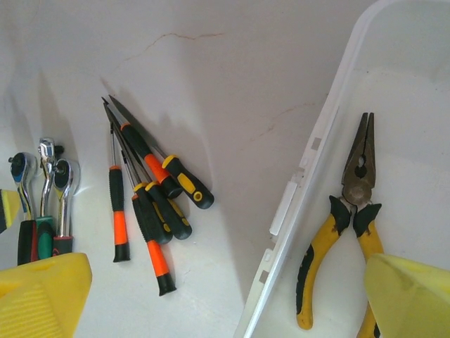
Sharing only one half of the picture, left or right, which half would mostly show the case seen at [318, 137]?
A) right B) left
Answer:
A)
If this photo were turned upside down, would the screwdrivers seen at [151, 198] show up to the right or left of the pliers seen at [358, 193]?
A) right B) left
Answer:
A)
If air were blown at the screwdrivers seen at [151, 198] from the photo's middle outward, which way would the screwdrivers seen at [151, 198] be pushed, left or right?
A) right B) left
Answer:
B)
